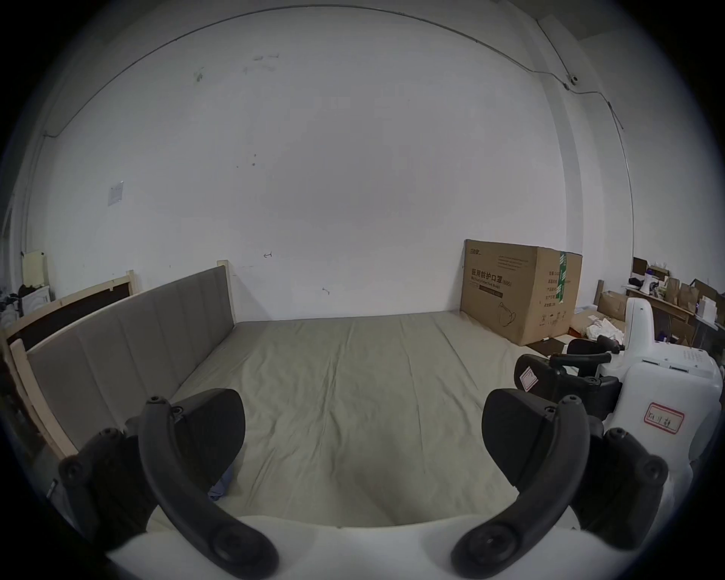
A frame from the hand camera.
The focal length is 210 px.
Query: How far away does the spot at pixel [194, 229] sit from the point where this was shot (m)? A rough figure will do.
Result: 1.03
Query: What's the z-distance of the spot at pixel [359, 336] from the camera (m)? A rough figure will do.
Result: 1.04
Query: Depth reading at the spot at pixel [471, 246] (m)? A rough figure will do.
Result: 1.30
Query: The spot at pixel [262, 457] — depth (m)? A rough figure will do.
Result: 0.37
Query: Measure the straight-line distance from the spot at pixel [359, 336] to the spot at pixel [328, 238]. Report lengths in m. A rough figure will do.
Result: 0.57
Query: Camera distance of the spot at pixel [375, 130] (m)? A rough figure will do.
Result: 1.06
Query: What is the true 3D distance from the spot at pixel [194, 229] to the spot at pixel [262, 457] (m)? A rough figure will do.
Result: 1.30
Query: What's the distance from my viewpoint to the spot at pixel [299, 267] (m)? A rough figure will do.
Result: 1.20
